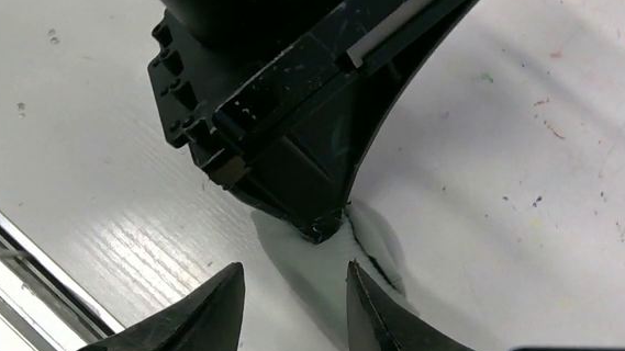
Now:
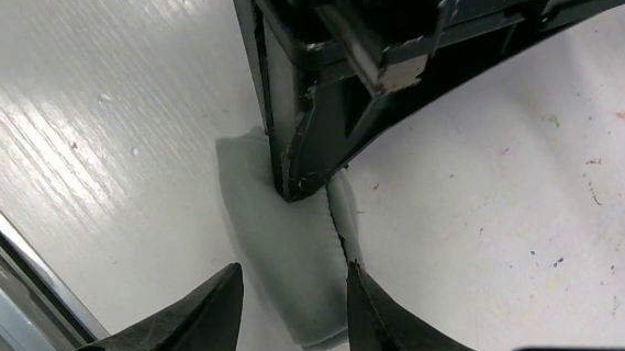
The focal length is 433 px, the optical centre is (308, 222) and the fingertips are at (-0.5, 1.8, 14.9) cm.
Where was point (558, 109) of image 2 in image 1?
[487, 67]
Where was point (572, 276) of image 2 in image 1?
[558, 212]
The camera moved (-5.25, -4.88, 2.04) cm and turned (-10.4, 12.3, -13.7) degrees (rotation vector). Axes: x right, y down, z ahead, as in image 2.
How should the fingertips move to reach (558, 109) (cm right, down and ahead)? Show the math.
Same point in image 1: (487, 67)
Lens distortion: small
With the camera's turn undone = (487, 67) rotated by (10.4, -12.3, 13.7) degrees = (435, 25)
Shift in x = 435 − 558 = -123 px
Pixels from centre = 435 − 308 = 127 px
Depth = (focal length × move right − pixels from centre × move ahead) ÷ shift = (433 × (-5.25) − 127 × 2.04) ÷ (-123) = (-2273.25 − 259.08) ÷ (-123) = -2532.33 ÷ (-123) = 20.6 cm
Right of the camera ≈ 12.0 cm
Down from the camera ≈ -5.5 cm
From the fingertips = (right, down, depth) − fingertips = (12.0, -5.5, 20.6) − (-0.5, 1.8, 14.9) = (12.5, -7.3, 5.7) cm
Between the fingers? no
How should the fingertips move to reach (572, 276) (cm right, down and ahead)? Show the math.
Same point in image 1: (558, 212)
Lens distortion: small
With the camera's turn undone = (558, 212) rotated by (10.4, -12.3, 13.7) degrees = (453, 182)
Shift in x = 453 − 572 = -119 px
Pixels from centre = 453 − 308 = 145 px
Depth = (focal length × move right − pixels from centre × move ahead) ÷ shift = (433 × (-5.25) − 145 × 2.04) ÷ (-119) = (-2273.25 − 295.8) ÷ (-119) = -2569.05 ÷ (-119) = 21.6 cm
Right of the camera ≈ 13.3 cm
Down from the camera ≈ 2.8 cm
From the fingertips = (right, down, depth) − fingertips = (13.3, 2.8, 21.6) − (-0.5, 1.8, 14.9) = (13.8, 1.0, 6.7) cm
Between the fingers? no
